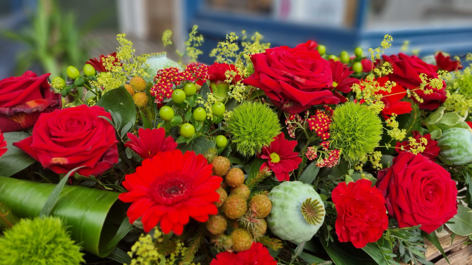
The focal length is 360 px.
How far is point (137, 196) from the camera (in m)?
0.259
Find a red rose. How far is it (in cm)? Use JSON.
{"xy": [73, 140], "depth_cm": 29.3}
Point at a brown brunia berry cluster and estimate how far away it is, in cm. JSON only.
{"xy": [236, 210], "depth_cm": 27.4}
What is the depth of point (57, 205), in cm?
28.0
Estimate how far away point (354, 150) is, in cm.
34.4
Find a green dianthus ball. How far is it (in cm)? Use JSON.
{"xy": [355, 130], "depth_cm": 34.2}
